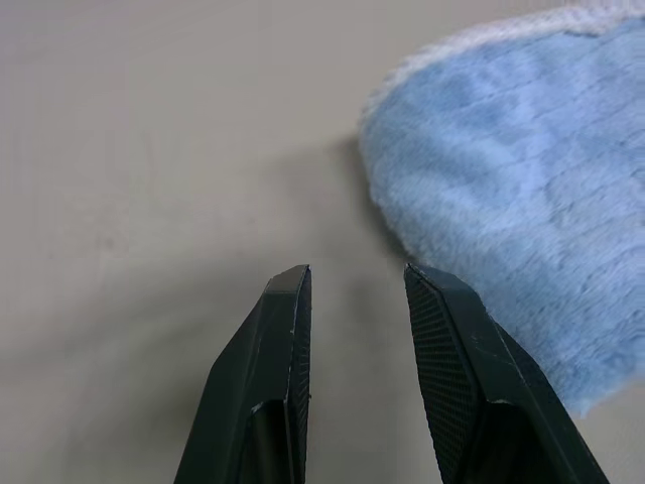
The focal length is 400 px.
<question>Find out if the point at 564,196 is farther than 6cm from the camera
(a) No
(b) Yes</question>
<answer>(b)</answer>
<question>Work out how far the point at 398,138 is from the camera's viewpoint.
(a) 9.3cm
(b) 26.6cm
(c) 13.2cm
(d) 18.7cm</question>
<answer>(c)</answer>
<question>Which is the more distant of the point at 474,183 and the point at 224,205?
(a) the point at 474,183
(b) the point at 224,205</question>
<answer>(b)</answer>
